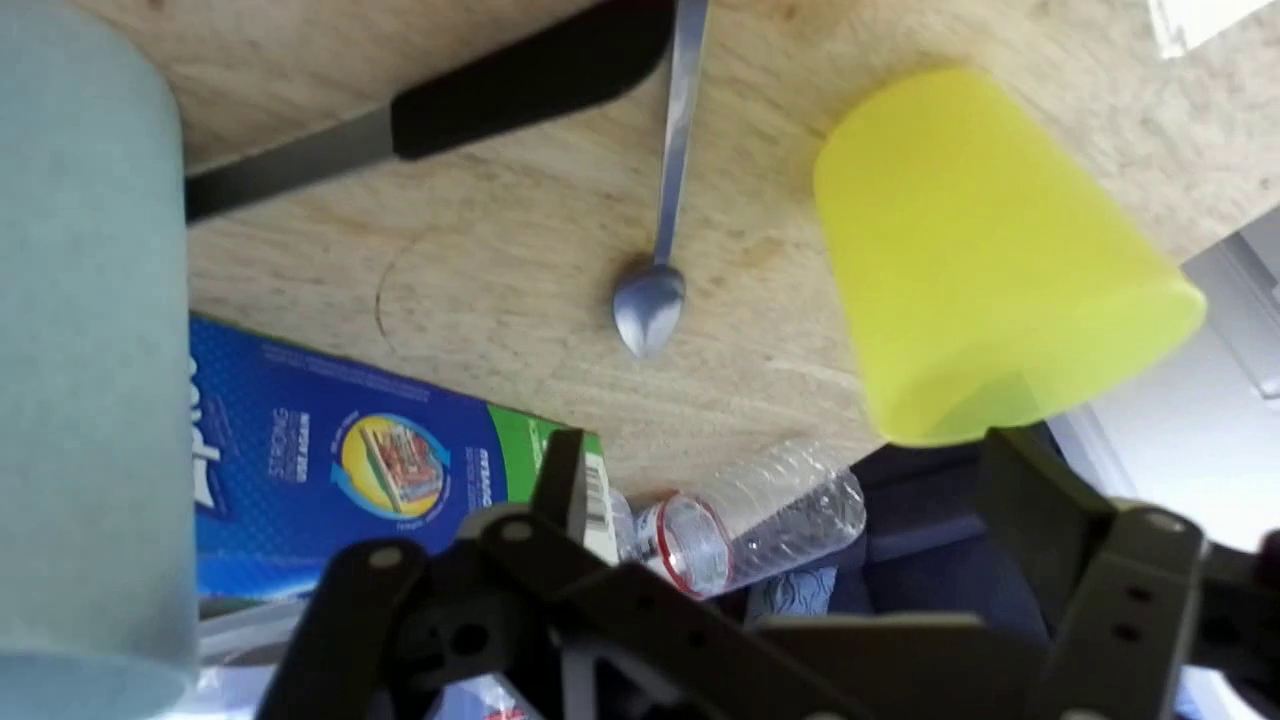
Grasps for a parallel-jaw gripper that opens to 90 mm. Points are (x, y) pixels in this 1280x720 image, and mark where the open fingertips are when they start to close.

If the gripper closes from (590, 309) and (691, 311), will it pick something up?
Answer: Yes

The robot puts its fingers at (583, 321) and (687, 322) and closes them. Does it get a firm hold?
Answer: Yes

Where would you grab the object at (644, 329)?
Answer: [[547, 330], [748, 290]]

